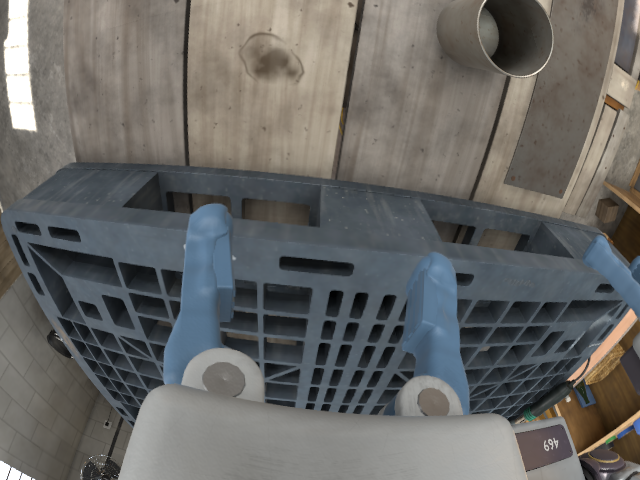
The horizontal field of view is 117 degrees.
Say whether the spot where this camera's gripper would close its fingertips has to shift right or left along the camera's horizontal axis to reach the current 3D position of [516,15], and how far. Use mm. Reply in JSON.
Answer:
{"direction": "right", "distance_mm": 203}

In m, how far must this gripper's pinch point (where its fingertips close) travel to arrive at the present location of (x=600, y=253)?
0.199

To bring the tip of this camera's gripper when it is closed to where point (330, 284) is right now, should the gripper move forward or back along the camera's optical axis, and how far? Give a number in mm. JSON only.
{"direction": "forward", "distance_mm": 180}

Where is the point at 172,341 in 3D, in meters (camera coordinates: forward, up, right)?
(0.065, -0.024, -0.035)

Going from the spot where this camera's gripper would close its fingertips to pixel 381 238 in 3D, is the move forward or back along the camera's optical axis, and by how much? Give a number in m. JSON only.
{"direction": "forward", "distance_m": 0.176}

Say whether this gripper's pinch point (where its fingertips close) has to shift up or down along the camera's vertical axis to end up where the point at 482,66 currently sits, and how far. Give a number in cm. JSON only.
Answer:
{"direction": "up", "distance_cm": 17.2}

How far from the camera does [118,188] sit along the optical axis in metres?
0.325

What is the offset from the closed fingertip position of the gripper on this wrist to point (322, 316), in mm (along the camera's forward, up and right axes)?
(207, -78, 0)

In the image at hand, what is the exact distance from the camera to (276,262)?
288 millimetres

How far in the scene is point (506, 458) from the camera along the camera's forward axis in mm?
41

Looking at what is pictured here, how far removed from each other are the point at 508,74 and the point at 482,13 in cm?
13.1

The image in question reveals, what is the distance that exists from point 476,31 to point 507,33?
0.390ft

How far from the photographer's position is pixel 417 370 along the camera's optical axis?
0.087 metres

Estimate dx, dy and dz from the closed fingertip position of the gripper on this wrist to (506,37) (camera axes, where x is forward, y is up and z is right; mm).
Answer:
(140, 239, 214)

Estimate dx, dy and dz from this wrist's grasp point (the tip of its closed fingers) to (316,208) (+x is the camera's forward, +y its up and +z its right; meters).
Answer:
(0.278, 0.045, -0.007)

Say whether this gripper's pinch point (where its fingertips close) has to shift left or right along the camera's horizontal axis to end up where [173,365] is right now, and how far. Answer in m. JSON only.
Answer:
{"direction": "left", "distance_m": 0.035}

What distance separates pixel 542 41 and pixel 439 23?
11.7cm

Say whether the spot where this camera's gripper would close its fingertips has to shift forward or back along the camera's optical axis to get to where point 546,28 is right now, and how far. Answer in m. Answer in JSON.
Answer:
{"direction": "forward", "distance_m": 0.067}

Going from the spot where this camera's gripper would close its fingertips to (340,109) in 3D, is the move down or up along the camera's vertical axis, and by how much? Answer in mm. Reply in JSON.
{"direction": "up", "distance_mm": 159}

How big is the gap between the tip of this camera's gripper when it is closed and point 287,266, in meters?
0.180
